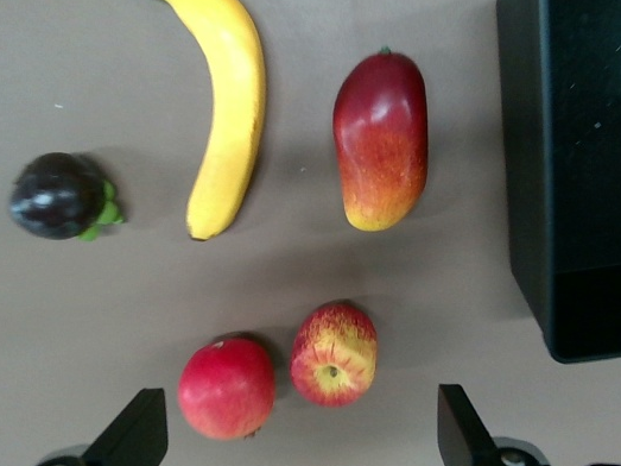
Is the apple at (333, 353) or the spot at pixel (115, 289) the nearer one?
apple at (333, 353)
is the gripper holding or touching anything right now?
no, the gripper's fingers are open and not holding anything.
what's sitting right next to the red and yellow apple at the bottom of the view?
a round, pinkish-red fruit is right next to it.
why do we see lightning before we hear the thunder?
light travels much faster than sound, so the flash reaches us first.
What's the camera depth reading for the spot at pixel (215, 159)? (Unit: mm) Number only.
317
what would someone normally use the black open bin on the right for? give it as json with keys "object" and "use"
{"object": "black bin", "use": "holding or storing things"}
